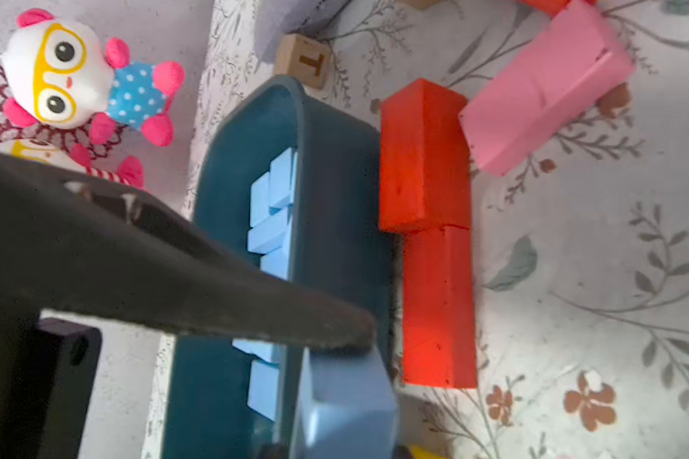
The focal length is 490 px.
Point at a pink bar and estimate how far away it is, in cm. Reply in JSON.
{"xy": [569, 67], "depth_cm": 16.7}
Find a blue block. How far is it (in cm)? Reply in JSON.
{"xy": [260, 378], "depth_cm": 32.0}
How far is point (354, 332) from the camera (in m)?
0.097
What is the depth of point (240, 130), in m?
0.319
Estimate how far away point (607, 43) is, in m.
0.158
